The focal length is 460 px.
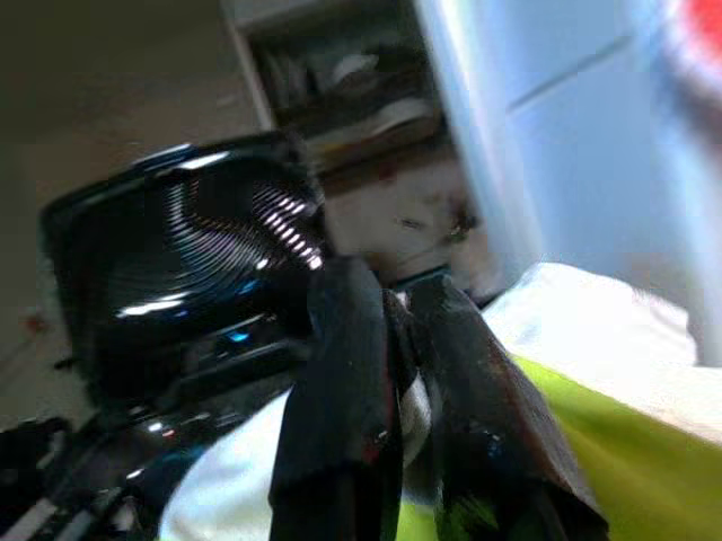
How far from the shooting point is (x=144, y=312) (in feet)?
2.472

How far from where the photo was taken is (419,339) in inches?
2.94

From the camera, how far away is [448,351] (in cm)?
6.7

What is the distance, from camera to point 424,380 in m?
0.070

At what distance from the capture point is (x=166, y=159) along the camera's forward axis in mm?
750

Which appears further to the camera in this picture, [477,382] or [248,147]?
[248,147]

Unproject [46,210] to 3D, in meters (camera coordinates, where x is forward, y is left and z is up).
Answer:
(0.721, 0.495, 0.085)

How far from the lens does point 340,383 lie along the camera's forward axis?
0.199 ft

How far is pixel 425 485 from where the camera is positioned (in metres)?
0.070

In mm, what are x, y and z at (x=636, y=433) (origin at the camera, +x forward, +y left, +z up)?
(95, -59, -36)

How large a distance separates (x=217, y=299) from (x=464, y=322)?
0.744 metres

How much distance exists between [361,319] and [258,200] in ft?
2.428

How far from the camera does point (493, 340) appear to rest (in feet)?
0.228

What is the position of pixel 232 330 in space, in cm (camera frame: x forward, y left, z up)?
(79.3, 21.8, -11.7)

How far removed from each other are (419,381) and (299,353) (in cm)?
77.8

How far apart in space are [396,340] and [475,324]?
13 mm

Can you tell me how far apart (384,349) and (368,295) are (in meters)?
0.015

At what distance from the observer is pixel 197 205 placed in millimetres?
762

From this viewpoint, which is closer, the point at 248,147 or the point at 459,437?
the point at 459,437
